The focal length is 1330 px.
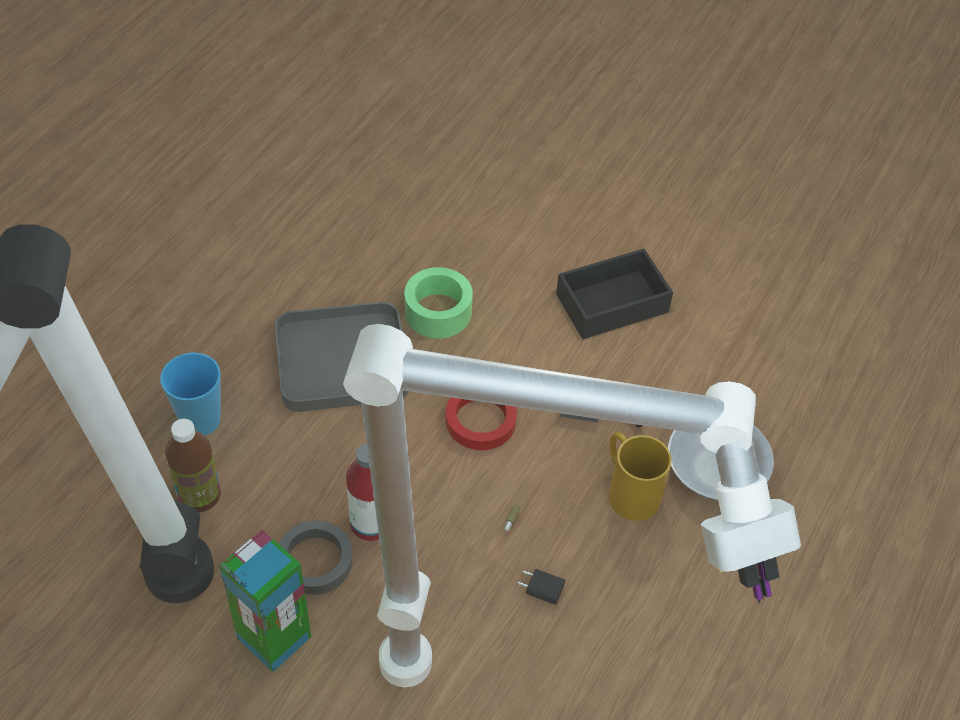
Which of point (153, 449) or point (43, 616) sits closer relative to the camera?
point (43, 616)

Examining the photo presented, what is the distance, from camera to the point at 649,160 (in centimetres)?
237.9

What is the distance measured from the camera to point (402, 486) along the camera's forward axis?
140.3 centimetres

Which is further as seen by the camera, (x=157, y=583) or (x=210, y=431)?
(x=210, y=431)

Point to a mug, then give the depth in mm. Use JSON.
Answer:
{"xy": [639, 463], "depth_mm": 1937}

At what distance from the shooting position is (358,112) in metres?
2.43

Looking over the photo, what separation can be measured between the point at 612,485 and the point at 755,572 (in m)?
0.49

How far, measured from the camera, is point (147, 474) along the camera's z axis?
1.62 metres

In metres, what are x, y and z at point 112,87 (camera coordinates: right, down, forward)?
(-0.674, -0.500, 2.447)

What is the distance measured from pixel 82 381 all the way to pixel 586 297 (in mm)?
952

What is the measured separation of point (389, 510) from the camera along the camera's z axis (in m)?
1.43

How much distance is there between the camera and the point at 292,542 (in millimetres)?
1864

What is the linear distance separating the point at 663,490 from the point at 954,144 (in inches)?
39.08

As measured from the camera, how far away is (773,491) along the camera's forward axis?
196.2 cm

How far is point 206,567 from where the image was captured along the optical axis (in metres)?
1.81

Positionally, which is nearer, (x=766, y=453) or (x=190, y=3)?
(x=766, y=453)

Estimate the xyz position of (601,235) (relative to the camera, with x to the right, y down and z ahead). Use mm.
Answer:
(206, -211, 2264)

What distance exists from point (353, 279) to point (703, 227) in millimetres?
605

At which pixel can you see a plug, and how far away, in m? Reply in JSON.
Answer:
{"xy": [544, 586], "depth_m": 1.833}
